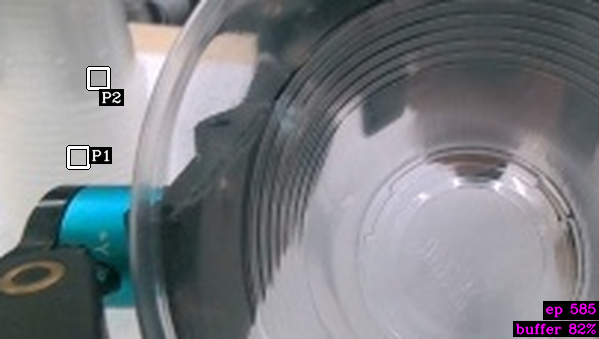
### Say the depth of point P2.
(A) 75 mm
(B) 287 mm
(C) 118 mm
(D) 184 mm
(B)

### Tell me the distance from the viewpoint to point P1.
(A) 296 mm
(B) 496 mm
(A)

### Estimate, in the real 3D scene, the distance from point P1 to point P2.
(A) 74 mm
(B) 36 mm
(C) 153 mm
(B)

